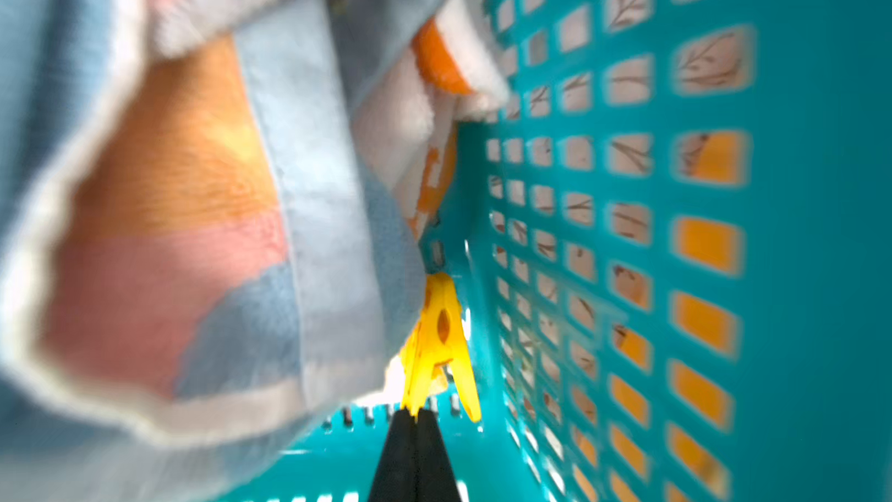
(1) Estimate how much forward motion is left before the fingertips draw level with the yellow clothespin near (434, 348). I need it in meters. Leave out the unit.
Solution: 0.032
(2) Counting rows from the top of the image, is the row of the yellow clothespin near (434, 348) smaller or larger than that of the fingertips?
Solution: smaller
